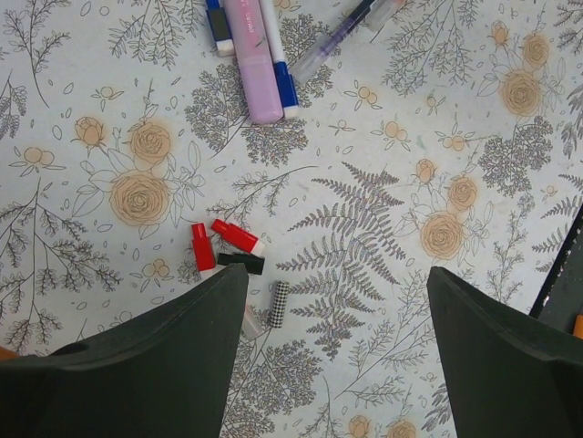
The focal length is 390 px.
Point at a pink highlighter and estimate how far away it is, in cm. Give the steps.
Pixel: (250, 61)
Edges: (237, 63), (270, 56)
Span in pixels = √((270 − 237)² + (63 − 56)²) = 34 px
Real span ≈ 2.4 cm
Distance from the camera = focal length × real span ÷ span in pixels = 390 × 2.4 ÷ 34 = 27.5 cm
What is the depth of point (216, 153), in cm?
28.9
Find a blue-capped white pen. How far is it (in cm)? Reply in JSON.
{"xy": [290, 102], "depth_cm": 28.8}
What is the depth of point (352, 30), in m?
0.309
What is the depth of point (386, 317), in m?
0.325
